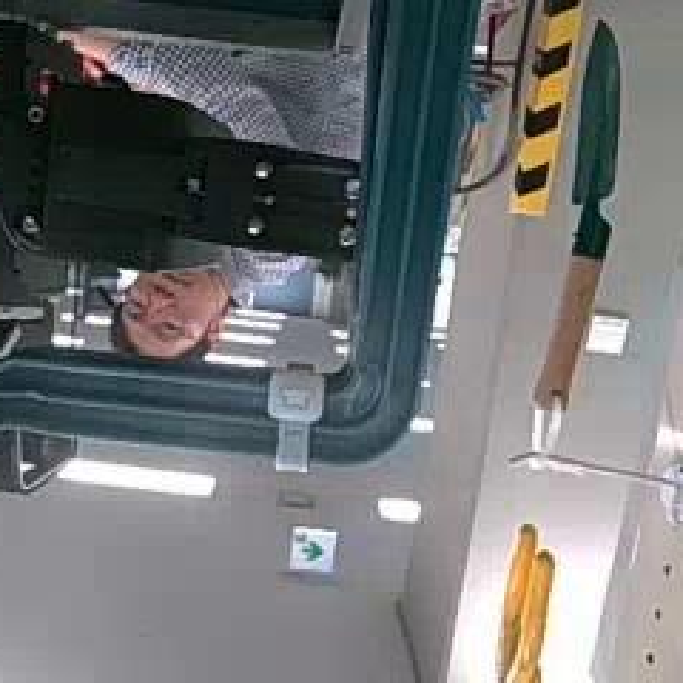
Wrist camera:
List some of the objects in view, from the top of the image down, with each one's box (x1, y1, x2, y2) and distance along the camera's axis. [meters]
ceiling light: [60, 458, 216, 498]; 3.714 m
ceiling light: [378, 498, 421, 524]; 3.575 m
yellow handled tool: [498, 524, 555, 683]; 0.355 m

